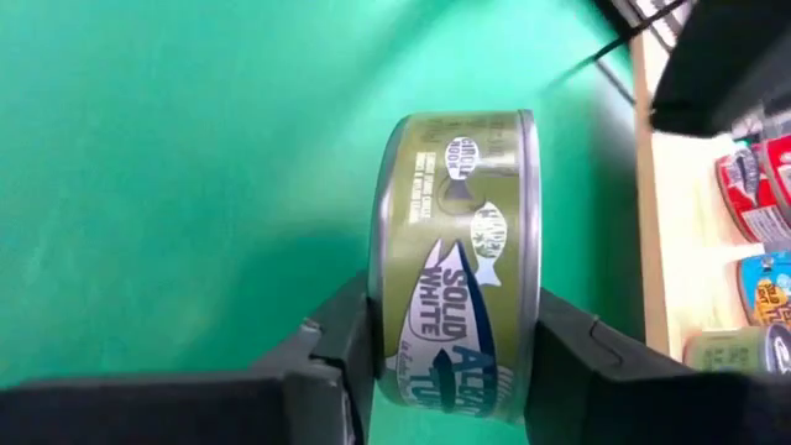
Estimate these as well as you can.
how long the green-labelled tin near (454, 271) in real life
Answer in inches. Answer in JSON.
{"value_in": 2.8}

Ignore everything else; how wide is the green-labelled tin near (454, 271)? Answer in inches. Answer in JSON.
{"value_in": 1.3}

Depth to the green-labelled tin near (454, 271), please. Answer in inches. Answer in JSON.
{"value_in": 3.1}

